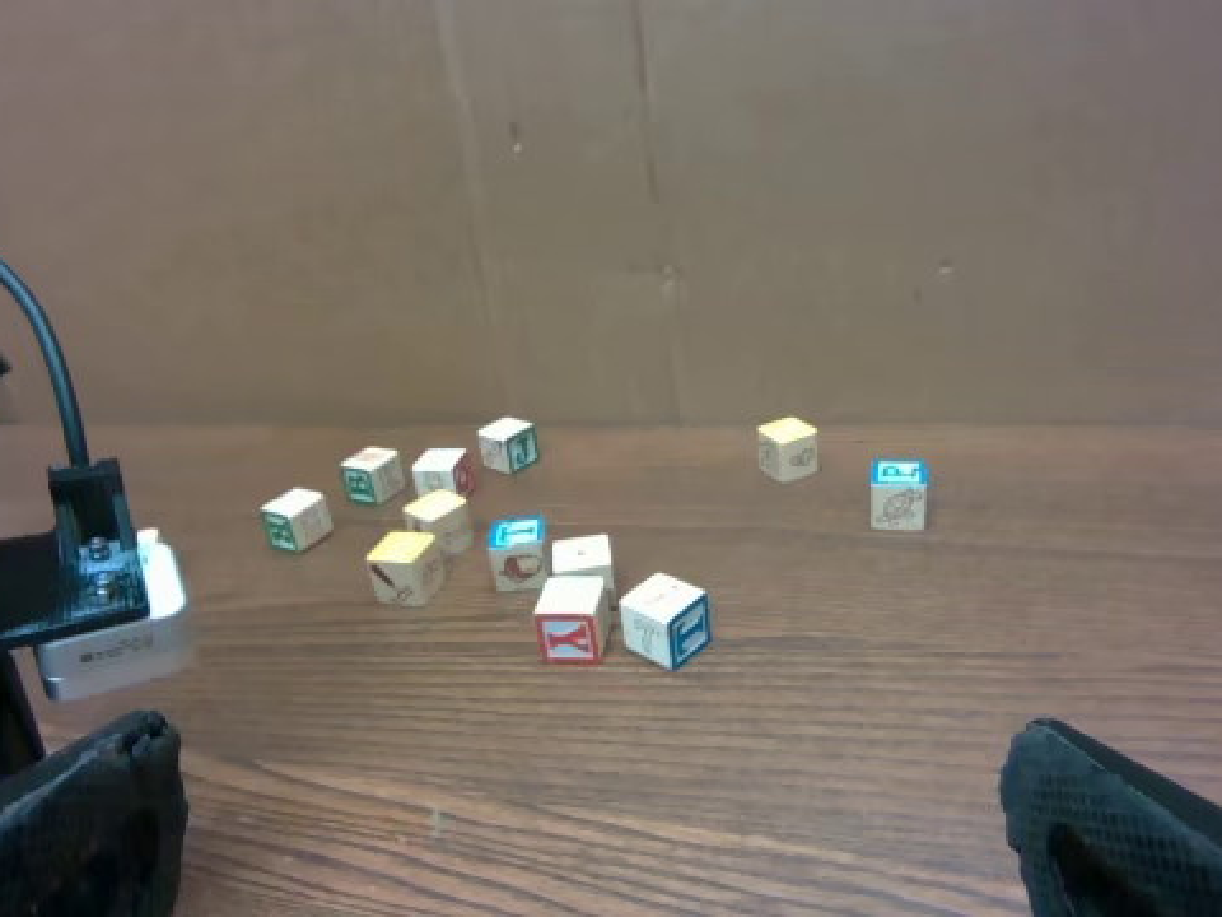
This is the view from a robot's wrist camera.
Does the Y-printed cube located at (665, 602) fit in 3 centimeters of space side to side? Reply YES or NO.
NO
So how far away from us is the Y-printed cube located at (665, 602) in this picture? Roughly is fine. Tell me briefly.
Depth: 39 centimeters.
